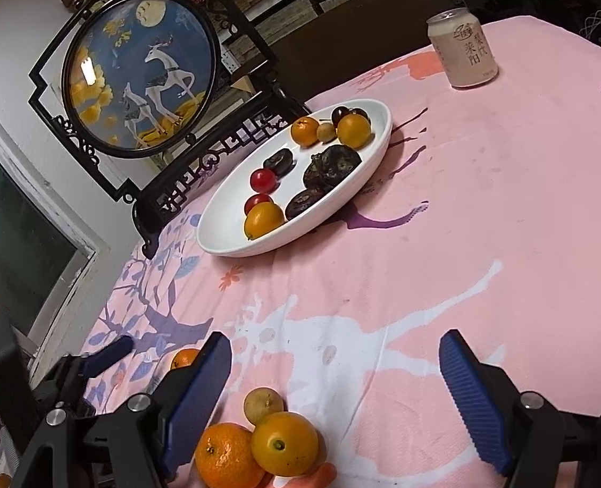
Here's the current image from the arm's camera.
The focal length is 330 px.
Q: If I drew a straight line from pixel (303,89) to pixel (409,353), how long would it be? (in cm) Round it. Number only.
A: 120
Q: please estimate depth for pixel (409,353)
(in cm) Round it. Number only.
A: 16
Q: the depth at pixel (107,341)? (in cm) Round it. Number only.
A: 46
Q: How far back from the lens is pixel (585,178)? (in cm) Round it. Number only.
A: 14
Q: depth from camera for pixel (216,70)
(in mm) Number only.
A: 479
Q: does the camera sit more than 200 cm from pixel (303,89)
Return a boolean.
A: false
